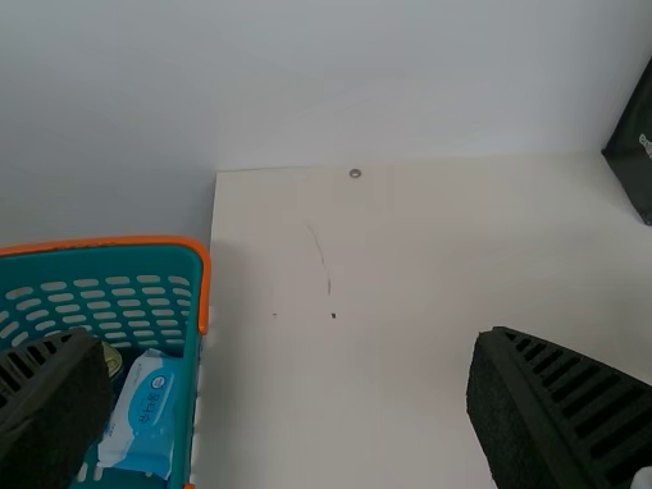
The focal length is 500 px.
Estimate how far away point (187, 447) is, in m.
0.376
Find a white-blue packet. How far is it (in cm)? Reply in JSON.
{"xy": [137, 439], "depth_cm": 51.5}
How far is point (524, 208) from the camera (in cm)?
56.8
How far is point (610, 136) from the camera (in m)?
0.604
